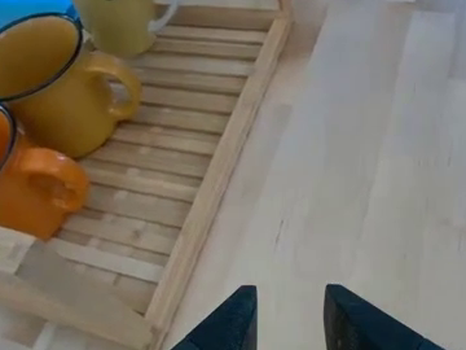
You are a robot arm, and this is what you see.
Say whether the handle located at x=43, y=162 is left of the gripper. Write 1 for yes and 0 for no.
Answer:
1
From the wrist camera view, how far is the amber-yellow mug located at x=34, y=73 from the fingertips in inches?
Answer:
Approx. 16.0 in.
Tell me the distance from the camera to the handle located at x=43, y=162. Give it in inches.
Answer:
Approx. 12.7 in.
